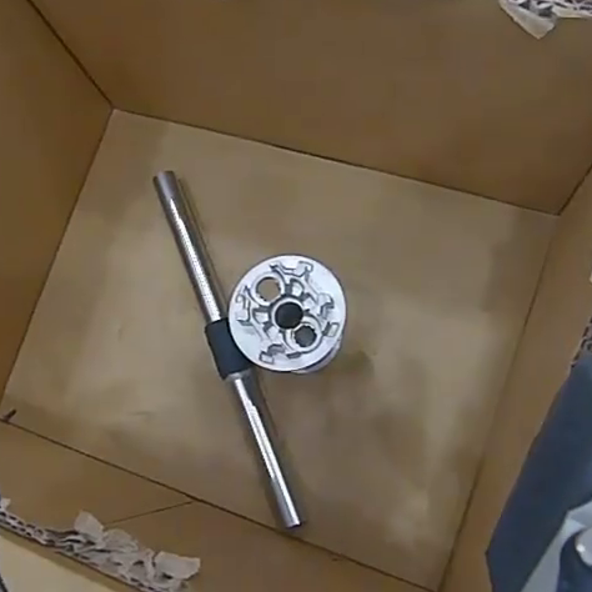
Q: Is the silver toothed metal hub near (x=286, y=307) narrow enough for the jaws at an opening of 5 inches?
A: Yes
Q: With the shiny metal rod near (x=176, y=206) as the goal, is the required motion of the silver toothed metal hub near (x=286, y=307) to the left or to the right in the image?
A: Left
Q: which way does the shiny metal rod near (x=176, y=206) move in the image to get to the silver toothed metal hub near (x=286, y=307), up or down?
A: Down
